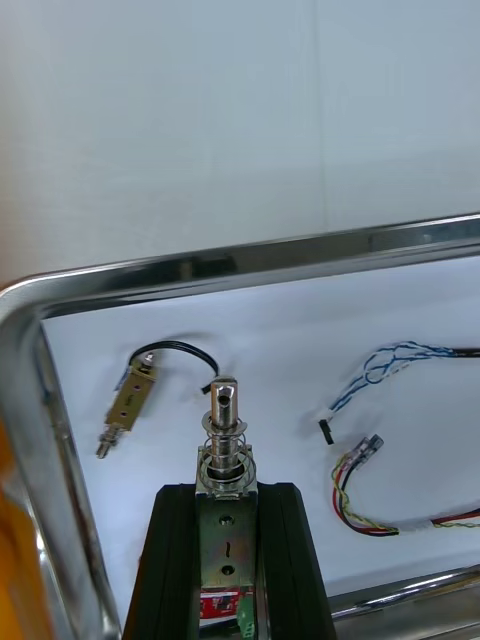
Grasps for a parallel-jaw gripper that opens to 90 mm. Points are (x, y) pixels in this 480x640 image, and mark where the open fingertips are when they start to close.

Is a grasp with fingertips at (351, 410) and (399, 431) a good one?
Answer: No

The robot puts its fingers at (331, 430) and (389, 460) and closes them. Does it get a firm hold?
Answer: Yes

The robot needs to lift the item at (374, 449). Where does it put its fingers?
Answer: [[331, 442], [378, 463]]

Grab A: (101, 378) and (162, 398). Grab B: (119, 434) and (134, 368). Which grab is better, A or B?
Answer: A

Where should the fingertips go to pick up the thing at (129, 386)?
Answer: [[90, 390], [161, 412]]

